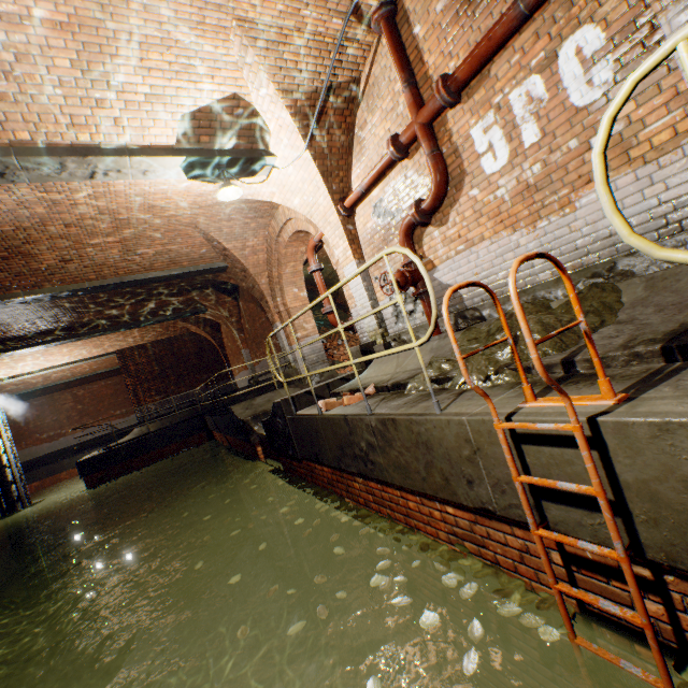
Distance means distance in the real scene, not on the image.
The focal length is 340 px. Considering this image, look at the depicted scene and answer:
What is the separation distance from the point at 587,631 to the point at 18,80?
6.98m

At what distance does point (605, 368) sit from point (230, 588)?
12.0 metres

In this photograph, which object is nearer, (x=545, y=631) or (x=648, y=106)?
(x=545, y=631)

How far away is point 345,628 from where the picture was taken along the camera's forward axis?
631 cm

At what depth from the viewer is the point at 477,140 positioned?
4.09 meters

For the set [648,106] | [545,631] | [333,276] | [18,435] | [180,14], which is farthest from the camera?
[18,435]

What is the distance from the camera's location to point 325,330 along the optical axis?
1459 cm

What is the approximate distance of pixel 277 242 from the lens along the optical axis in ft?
31.4

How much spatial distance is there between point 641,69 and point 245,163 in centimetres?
584

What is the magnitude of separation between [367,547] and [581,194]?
4713 mm

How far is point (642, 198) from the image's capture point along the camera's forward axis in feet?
9.88

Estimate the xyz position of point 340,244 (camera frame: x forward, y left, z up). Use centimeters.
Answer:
(664, 7, 192)

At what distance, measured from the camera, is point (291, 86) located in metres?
4.96

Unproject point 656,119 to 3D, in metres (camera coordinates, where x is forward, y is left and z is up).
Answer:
(2.81, -2.55, 1.83)

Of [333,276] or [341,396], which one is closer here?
[341,396]

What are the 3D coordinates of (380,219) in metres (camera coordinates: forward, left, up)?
(5.88, -0.62, 2.12)

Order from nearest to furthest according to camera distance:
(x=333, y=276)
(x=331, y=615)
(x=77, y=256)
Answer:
1. (x=331, y=615)
2. (x=77, y=256)
3. (x=333, y=276)

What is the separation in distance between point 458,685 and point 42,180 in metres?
7.93

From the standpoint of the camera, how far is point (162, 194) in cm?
659

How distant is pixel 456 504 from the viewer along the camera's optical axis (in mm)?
2730

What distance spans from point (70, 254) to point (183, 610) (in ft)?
34.8

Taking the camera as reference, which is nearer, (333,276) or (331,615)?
(331,615)

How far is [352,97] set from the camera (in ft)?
18.2
